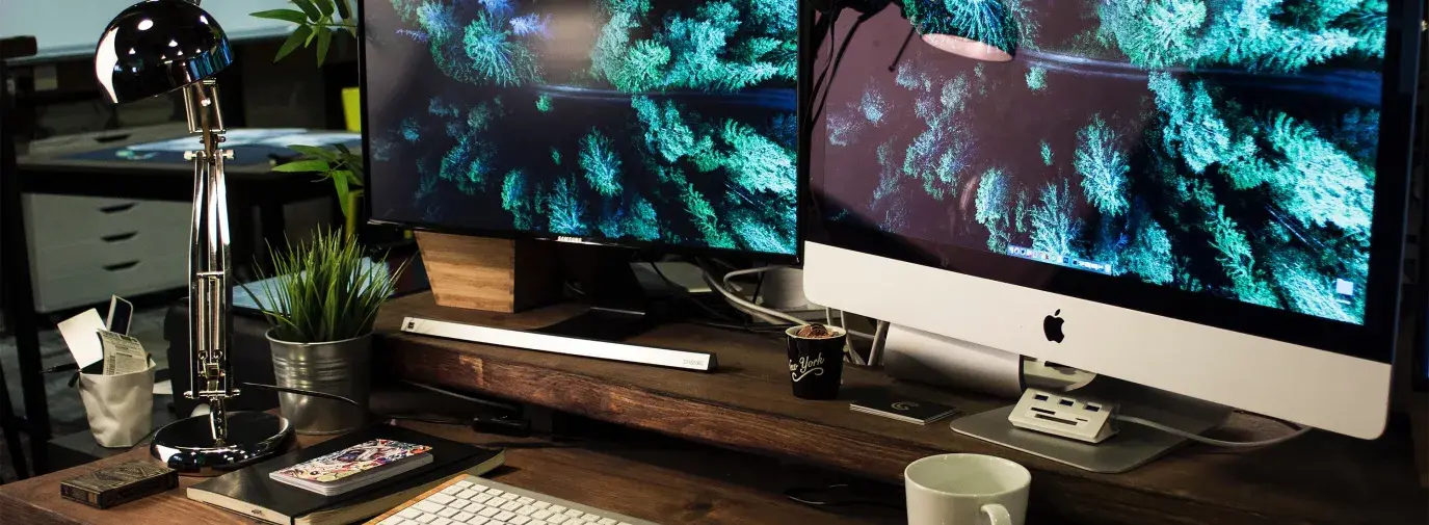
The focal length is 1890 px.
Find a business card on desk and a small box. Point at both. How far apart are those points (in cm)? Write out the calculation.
Business card on desk: at (902, 408), depth ≈ 164.4 cm
Small box: at (118, 483), depth ≈ 167.9 cm
Gap across the image ≈ 69.4 cm
Depth gap = 167.9 - 164.4 = 3.5 cm
Straight-line distance = √(gap across the image² + depth gap²) = √(69.4² + 3.5²) = 69.5 cm
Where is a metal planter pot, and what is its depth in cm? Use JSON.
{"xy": [324, 379], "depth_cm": 186.9}
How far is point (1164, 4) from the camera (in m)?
1.46
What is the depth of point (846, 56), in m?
1.70
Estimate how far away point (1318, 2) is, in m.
1.37
